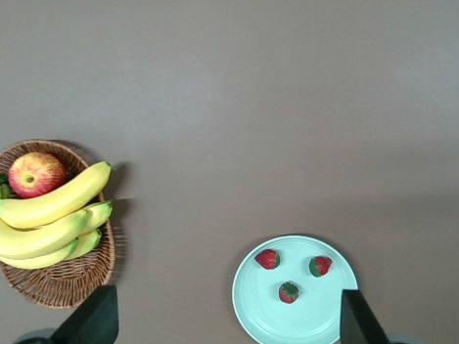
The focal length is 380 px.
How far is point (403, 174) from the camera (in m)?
0.591
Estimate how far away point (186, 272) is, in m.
0.634
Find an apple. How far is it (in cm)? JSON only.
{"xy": [36, 173], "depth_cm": 55.6}
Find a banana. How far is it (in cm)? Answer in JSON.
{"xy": [38, 211], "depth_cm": 54.2}
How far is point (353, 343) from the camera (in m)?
0.130
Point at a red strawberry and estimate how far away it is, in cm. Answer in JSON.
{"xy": [268, 260], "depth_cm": 59.3}
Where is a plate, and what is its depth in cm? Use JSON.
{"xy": [303, 326], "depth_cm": 62.4}
